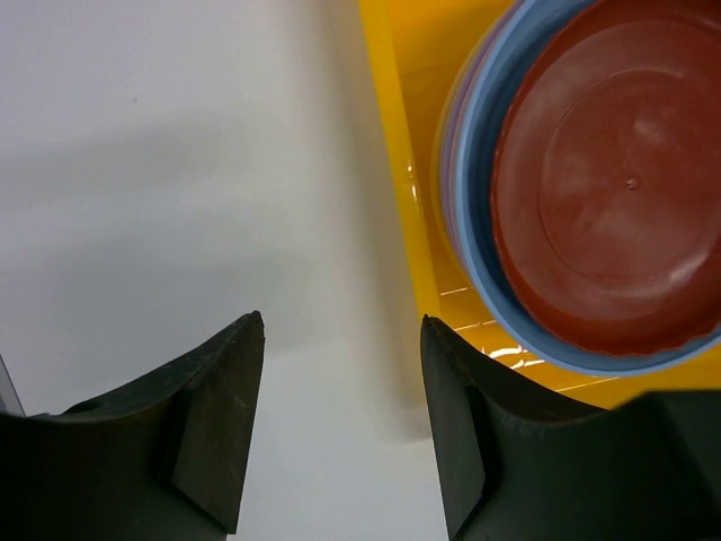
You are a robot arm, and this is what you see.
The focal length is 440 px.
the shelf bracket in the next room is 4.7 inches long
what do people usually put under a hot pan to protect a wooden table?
a trivet
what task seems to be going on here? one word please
stacking
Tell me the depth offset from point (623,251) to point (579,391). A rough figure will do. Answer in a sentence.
Point (579,391) is farther from the camera than point (623,251) by 83 millimetres.
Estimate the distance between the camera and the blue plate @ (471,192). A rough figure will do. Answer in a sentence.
The blue plate @ (471,192) appears at a camera distance of 197 millimetres.
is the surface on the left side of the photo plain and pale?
yes, it is
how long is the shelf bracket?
4.7 inches
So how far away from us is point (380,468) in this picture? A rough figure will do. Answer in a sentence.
From the viewpoint of this photo, point (380,468) is 317 millimetres away.
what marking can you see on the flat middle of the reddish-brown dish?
a faint circular ring
